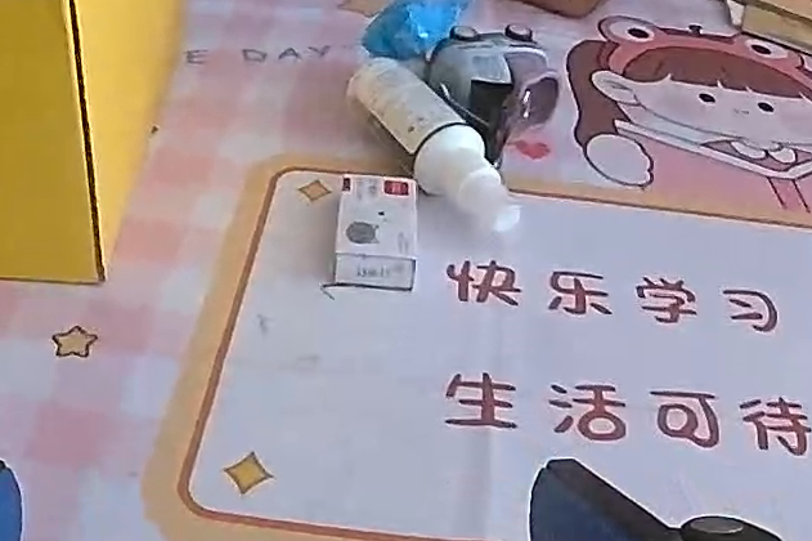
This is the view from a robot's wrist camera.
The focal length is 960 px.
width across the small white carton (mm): 30
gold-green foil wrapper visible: no
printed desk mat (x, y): (691, 344)
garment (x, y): not visible
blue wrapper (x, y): (415, 16)
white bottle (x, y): (429, 142)
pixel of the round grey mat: not found
